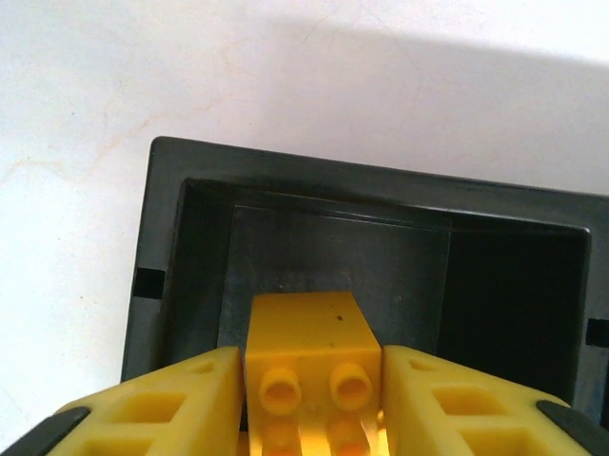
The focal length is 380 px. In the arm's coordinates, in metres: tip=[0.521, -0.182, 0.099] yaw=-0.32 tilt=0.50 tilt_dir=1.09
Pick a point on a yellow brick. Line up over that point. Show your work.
Yellow brick: at (304, 328)
Going straight down, the gripper lands at: (311, 366)
Gap right in the picture: about -0.001 m
Gap up in the picture: about 0.010 m
Picture right, in the arm's axes = (cos(yaw), sin(yaw)) = (cos(-0.32), sin(-0.32)) = (0.949, -0.315)
Picture up, in the arm's axes = (-sin(yaw), cos(yaw)) = (0.315, 0.949)
Move = gap right * picture right + gap up * picture up = -0.001 * (0.949, -0.315) + 0.010 * (0.315, 0.949) = (0.002, 0.010) m
New position = tip + move = (0.521, -0.182) + (0.002, 0.010) = (0.523, -0.172) m
Distance to move = sqrt(0.002^2 + 0.010^2) = 0.010 m
Lined up before moving (within 0.02 m)? 0.010 < 0.02, so yes
